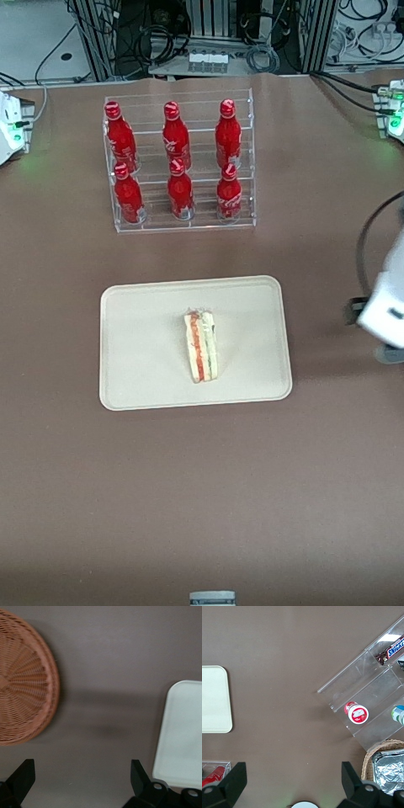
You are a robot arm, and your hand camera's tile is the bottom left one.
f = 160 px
Q1. In order to align with the tray at <192, 732>, should the arm translate left or right?
A1. Right

Q2. How much do I need to move up or down, in my own frame, to center the gripper on the basket at <3, 681>?
A2. 79mm up

Q3. Sideways move to line up with the basket at <3, 681>, please.
A3. 208mm to the left

Q4. Would the gripper still be short of the basket at <3, 681> after advancing 140mm in the direction it points? Answer yes or no.
A4. Yes

